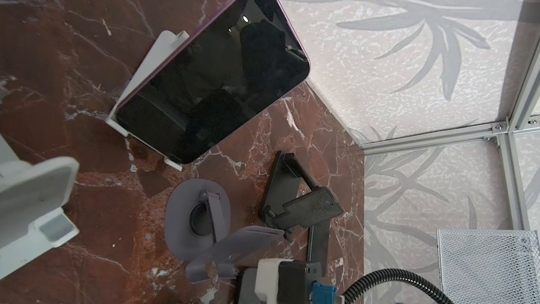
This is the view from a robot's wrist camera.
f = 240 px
Operator: The purple-cased phone, length end to end?
Robot: Approximately 14.4 cm.
Operator: Please identify which of the purple-cased phone and the white stand located at (167, 42) is nearest the camera.
Robot: The purple-cased phone.
